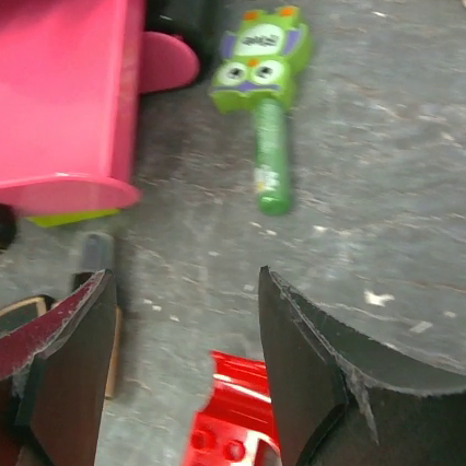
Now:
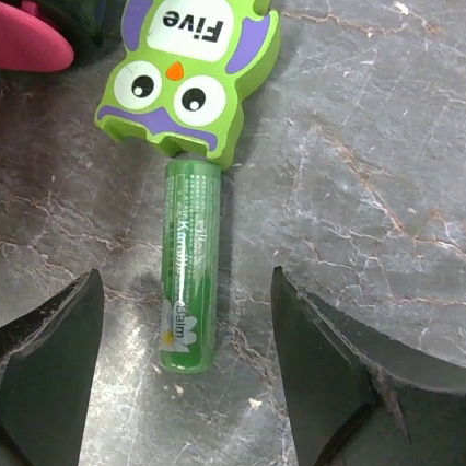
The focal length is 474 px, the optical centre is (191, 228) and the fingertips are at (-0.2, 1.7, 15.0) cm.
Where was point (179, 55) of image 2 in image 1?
[254, 55]
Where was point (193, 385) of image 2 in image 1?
[279, 227]
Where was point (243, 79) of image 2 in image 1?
[291, 59]
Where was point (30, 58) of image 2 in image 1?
[175, 72]
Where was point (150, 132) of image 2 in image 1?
[241, 92]
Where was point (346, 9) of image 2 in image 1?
[347, 22]
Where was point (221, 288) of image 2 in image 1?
[291, 171]
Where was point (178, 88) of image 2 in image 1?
[255, 69]
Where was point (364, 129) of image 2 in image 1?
[367, 73]
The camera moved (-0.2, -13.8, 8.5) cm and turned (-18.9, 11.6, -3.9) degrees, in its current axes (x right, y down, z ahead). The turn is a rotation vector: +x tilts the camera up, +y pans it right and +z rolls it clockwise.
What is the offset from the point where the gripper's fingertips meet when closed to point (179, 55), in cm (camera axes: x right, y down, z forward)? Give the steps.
In image 1: (254, 55)
Lens distortion: small
Without the rotation = (254, 55) rotated by (18.9, -11.6, 3.9) degrees = (180, -150)
Disparity in y = -150 - 55 = -205 px
Pixels from centre = -150 - 228 = -378 px
Depth = (focal length × move down - pixels from centre × move ahead) / disparity = (474 × (-13.8) - (-378) × 8.5) / (-205) = (-6541.2 - (-3213)) / (-205) = -3328.2 / (-205) = 16.2 cm
Right of the camera = (x - centre x) × depth / focal length = (179 - 191) × 16.2 / 474 = -0.4 cm
Down from the camera = (y - centre y) × depth / focal length = (55 - 228) × 16.2 / 474 = -5.9 cm
Offset = (right, down, depth) - fingertips = (-0.4, -5.9, 16.2) - (-0.2, 1.7, 15.0) = (-0.2, -7.6, 1.2) cm
Between the fingers? no
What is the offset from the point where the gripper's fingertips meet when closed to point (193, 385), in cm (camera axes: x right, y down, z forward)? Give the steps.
In image 1: (279, 227)
Lens distortion: small
Without the rotation = (279, 227) rotated by (18.9, -11.6, 3.9) degrees = (189, 69)
Disparity in y = 69 - 385 = -316 px
Pixels from centre = 69 - 228 = -159 px
Depth = (focal length × move down - pixels from centre × move ahead) / disparity = (474 × (-13.8) - (-159) × 8.5) / (-316) = (-6541.2 - (-1351.5)) / (-316) = -5189.7 / (-316) = 16.4 cm
Right of the camera = (x - centre x) × depth / focal length = (193 - 191) × 16.4 / 474 = 0.1 cm
Down from the camera = (y - centre y) × depth / focal length = (385 - 228) × 16.4 / 474 = 5.4 cm
Offset = (right, down, depth) - fingertips = (0.1, 5.4, 16.4) - (-0.2, 1.7, 15.0) = (0.3, 3.7, 1.4) cm
Between the fingers? no
